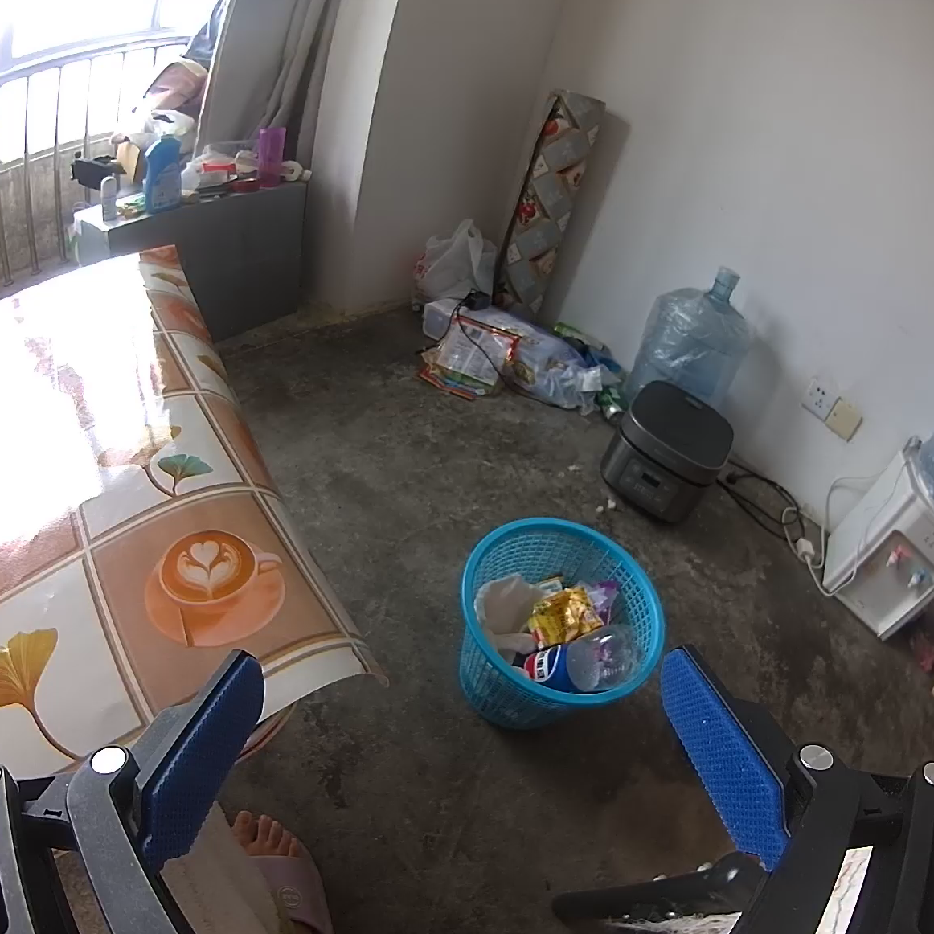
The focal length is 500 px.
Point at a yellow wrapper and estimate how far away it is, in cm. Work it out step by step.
Location: (565, 616)
Opposite edges: (531, 631), (592, 603)
Apparent span = √((592 − 531)² + (631 − 603)²) = 67 px
True span ≈ 8.1 cm
Distance = focal length × true span ÷ apparent span = 500 × 8.1 ÷ 67 = 60.4 cm
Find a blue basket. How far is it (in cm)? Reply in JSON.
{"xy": [538, 547], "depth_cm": 65.6}
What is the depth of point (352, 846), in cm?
50.5
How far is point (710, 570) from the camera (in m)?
0.950
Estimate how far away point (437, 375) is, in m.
1.193
